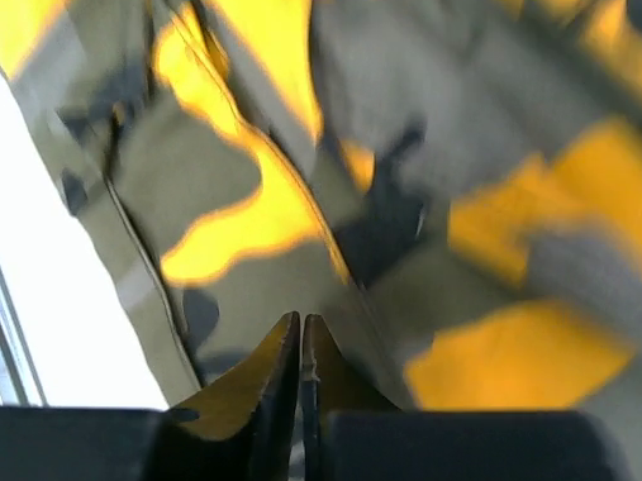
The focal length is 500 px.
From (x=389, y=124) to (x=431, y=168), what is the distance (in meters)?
0.017

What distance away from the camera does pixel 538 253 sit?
0.132m

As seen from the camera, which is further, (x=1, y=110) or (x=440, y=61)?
(x=1, y=110)

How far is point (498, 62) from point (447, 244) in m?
0.050

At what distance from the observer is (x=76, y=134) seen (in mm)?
184

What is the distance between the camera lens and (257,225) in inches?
6.81

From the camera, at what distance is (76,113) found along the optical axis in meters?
0.181

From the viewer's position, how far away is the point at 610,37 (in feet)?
0.409

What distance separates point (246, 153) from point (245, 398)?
0.105 m

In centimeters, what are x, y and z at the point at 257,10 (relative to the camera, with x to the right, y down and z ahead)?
(-1.8, -6.4, 14.2)

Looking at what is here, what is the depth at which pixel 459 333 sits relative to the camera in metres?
0.144

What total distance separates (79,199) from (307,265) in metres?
0.099

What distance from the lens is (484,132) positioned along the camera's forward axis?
0.438ft

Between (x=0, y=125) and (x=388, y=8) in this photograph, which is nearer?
(x=388, y=8)

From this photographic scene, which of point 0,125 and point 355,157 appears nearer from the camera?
point 355,157

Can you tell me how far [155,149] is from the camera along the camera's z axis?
0.590 ft

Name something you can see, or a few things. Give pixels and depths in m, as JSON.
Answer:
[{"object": "cloth", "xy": [246, 214], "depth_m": 0.175}]

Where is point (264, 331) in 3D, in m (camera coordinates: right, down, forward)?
(-0.020, 0.032, 0.174)
